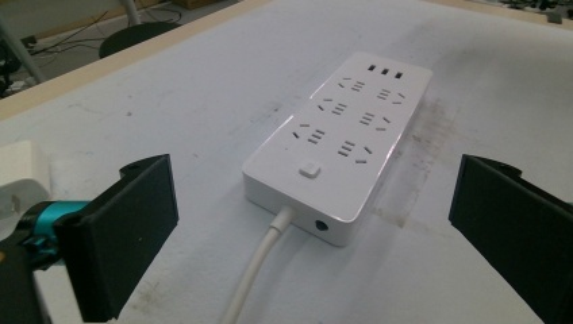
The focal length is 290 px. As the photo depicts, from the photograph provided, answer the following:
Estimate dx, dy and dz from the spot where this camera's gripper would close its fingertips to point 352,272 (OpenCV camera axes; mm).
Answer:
(31, 61, 70)

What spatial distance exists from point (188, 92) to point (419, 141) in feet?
0.799

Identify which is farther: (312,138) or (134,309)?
(312,138)

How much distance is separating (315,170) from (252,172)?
1.71 inches

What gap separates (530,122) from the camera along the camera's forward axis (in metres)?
0.287

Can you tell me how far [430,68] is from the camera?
14.20 inches

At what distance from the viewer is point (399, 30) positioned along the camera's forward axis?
0.440m

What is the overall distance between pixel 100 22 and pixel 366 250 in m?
2.416

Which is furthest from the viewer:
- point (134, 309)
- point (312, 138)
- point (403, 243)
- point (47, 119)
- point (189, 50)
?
point (189, 50)

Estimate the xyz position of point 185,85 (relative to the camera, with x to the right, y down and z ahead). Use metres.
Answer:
(-0.115, -0.087, 0.334)

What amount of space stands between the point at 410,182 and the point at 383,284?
89mm

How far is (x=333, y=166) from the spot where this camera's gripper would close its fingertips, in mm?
95

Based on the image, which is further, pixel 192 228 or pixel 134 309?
pixel 192 228

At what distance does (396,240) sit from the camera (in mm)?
198

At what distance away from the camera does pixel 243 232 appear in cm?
20.3

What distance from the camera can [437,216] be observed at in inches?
8.31

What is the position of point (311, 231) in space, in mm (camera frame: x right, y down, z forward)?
(17, 47, 197)

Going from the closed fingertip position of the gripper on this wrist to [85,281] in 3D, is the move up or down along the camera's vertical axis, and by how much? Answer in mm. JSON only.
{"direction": "down", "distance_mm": 17}

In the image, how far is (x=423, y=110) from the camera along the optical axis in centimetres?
30.0

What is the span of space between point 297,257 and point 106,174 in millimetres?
172

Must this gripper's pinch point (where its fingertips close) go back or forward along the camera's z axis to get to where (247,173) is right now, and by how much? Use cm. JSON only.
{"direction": "forward", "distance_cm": 8.6}

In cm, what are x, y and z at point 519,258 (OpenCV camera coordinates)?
(5.8, 2.4, 7.3)

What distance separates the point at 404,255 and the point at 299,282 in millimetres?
71

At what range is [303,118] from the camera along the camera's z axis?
243 mm

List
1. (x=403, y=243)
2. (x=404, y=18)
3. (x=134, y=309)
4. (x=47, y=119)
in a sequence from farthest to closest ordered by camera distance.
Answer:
(x=404, y=18) → (x=47, y=119) → (x=403, y=243) → (x=134, y=309)

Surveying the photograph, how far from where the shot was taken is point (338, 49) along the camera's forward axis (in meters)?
0.395

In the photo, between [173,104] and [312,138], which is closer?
[312,138]
